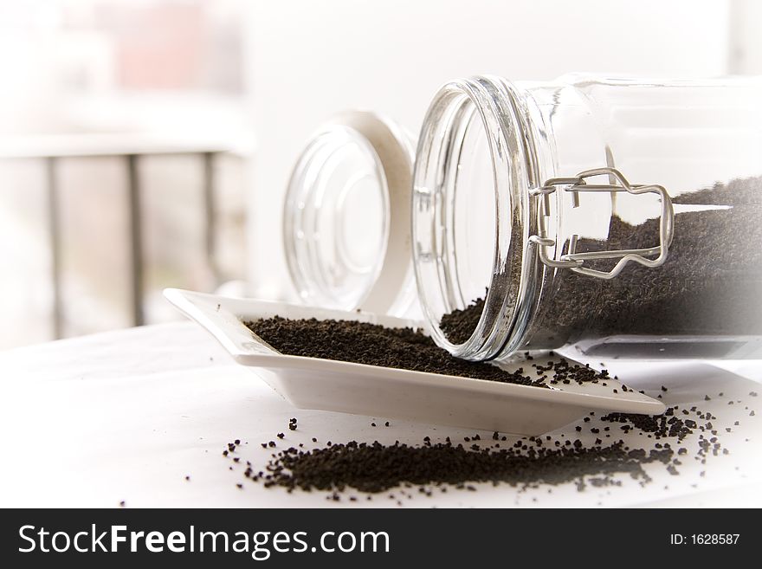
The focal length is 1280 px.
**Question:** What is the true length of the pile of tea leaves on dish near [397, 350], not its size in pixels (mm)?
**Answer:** roughly 136 mm

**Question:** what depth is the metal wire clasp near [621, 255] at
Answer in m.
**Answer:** roughly 0.440 m

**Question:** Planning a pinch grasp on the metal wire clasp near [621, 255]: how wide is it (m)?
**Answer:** roughly 0.038 m

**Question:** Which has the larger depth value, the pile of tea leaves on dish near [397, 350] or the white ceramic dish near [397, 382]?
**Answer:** the pile of tea leaves on dish

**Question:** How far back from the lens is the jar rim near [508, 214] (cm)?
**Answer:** roughly 47.6 cm

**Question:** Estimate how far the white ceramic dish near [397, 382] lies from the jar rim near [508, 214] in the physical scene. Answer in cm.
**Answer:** roughly 9.2 cm

